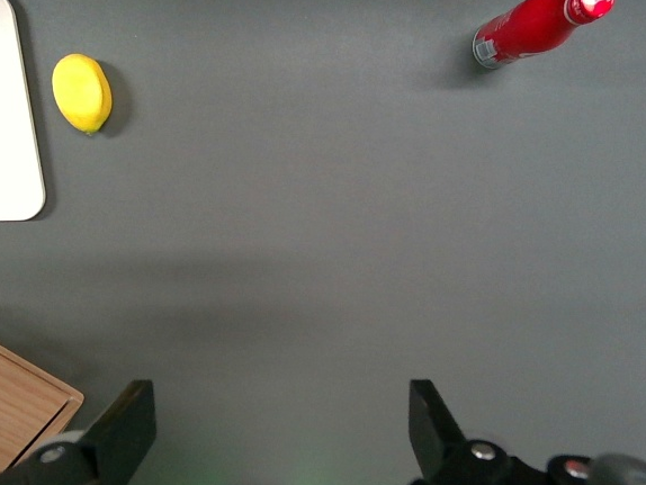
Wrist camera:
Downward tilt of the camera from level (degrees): 75
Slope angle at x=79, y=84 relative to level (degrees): 6
